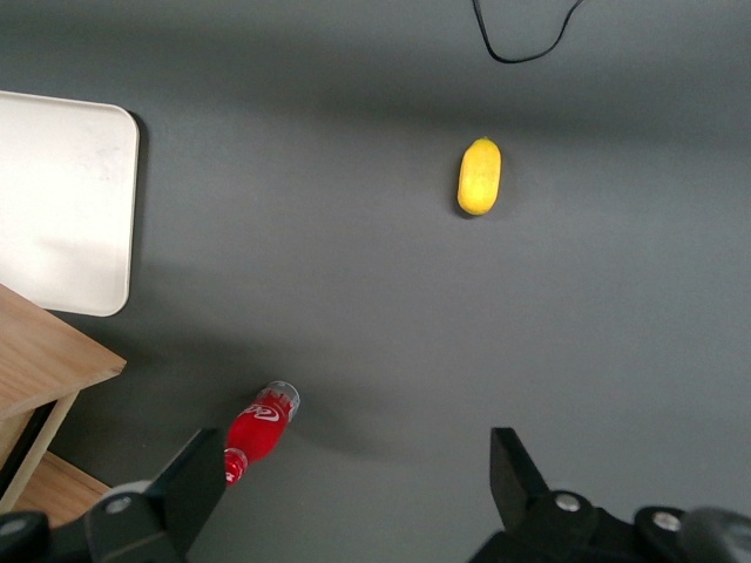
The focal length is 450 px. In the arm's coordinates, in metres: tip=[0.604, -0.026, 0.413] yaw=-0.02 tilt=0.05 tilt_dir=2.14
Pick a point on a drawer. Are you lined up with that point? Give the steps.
Drawer: at (42, 358)
Where the gripper would land: (384, 294)
Error right in the image ≈ -0.271 m
Error up in the image ≈ -0.021 m
Image right, in the arm's axes = (cos(yaw), sin(yaw)) = (cos(-0.02), sin(-0.02)) = (1.000, -0.020)
Image up, in the arm's axes = (-sin(yaw), cos(yaw)) = (0.020, 1.000)
Move = error right × image right + error up × image up = -0.271 × (1.000, -0.020) + (-0.021) × (0.020, 1.000) = (-0.271, -0.016) m
Goal = tip + move = (0.604, -0.026) + (-0.271, -0.016) = (0.333, -0.042) m
Length of the move = √((-0.271)² + (-0.016)²) = 0.271 m
Lined up (within 0.02 m)? 0.271 ≥ 0.02, so no
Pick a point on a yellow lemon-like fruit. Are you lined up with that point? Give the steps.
Yellow lemon-like fruit: at (478, 178)
Where the gripper would land: (384, 294)
Error right in the image ≈ 0.111 m
Error up in the image ≈ 0.136 m
Image right, in the arm's axes = (cos(yaw), sin(yaw)) = (cos(-0.02), sin(-0.02)) = (1.000, -0.020)
Image up, in the arm's axes = (-sin(yaw), cos(yaw)) = (0.020, 1.000)
Move = error right × image right + error up × image up = 0.111 × (1.000, -0.020) + 0.136 × (0.020, 1.000) = (0.114, 0.134) m
Goal = tip + move = (0.604, -0.026) + (0.114, 0.134) = (0.718, 0.108) m
Length of the move = √(0.114² + 0.134²) = 0.176 m
Lined up (within 0.02 m)? 0.176 ≥ 0.02, so no
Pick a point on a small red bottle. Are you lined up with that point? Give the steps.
Small red bottle: at (259, 427)
Where the gripper would land: (384, 294)
Error right in the image ≈ -0.132 m
Error up in the image ≈ -0.127 m
Image right, in the arm's axes = (cos(yaw), sin(yaw)) = (cos(-0.02), sin(-0.02)) = (1.000, -0.020)
Image up, in the arm's axes = (-sin(yaw), cos(yaw)) = (0.020, 1.000)
Move = error right × image right + error up × image up = -0.132 × (1.000, -0.020) + (-0.127) × (0.020, 1.000) = (-0.135, -0.124) m
Goal = tip + move = (0.604, -0.026) + (-0.135, -0.124) = (0.469, -0.150) m
Length of the move = √((-0.135)² + (-0.124)²) = 0.183 m
Lined up (within 0.02 m)? 0.183 ≥ 0.02, so no
